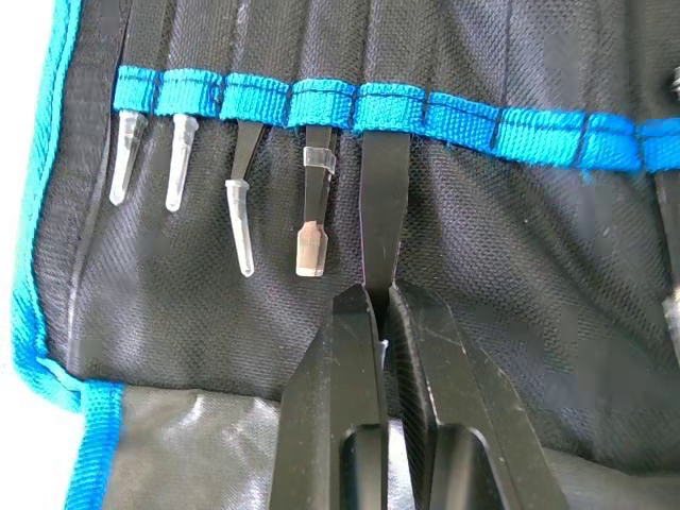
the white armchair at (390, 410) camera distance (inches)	no white armchair visible
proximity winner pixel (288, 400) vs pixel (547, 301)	pixel (288, 400)
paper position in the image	no paper visible
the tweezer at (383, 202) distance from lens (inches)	4
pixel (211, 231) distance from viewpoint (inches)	4
